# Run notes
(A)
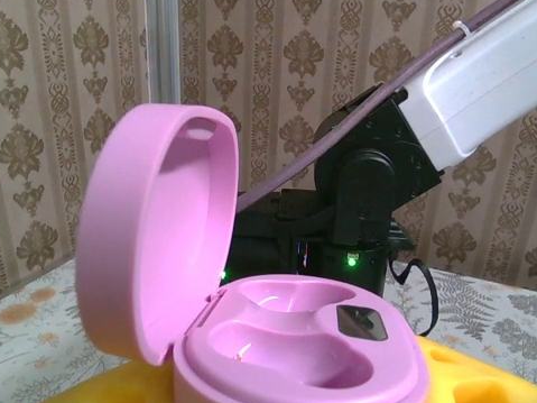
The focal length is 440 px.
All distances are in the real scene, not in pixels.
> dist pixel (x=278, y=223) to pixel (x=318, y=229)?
0.026 m
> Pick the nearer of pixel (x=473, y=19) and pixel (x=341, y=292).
pixel (x=341, y=292)
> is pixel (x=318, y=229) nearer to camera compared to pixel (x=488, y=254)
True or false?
true
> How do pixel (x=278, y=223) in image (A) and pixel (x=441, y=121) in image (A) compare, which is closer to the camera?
pixel (x=441, y=121) in image (A)
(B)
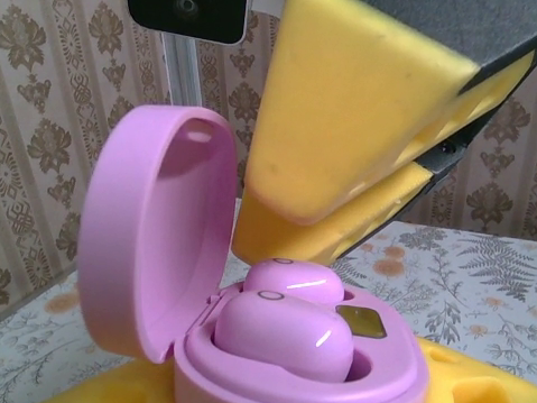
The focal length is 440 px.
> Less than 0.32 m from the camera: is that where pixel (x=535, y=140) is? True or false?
false
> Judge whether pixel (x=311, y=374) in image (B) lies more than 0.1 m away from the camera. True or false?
false
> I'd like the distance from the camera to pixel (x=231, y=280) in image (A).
0.283 m
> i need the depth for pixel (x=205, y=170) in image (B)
0.093 m
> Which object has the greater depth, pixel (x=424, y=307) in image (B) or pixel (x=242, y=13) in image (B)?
pixel (x=424, y=307) in image (B)
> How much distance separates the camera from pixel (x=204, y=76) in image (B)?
0.801 m
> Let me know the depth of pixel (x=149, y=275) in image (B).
0.075 m
